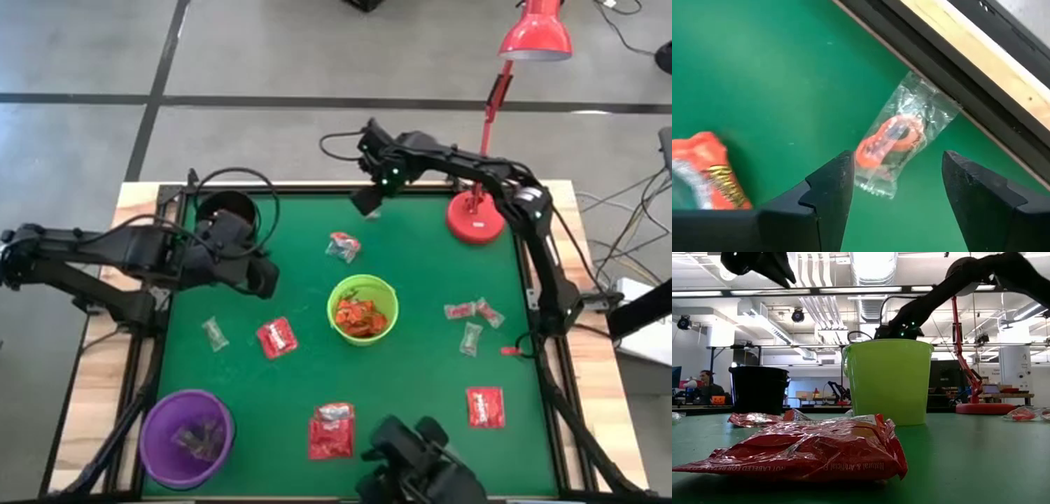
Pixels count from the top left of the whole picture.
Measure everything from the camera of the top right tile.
If the gripper were to line up with the orange-red wrapper @ (702, 174), would it shift left or right? Answer: left
Along the approach direction, how far is the orange-red wrapper @ (702, 174) past the fingertips (centimetres)? Round it. Leave out the unit. Answer: 3
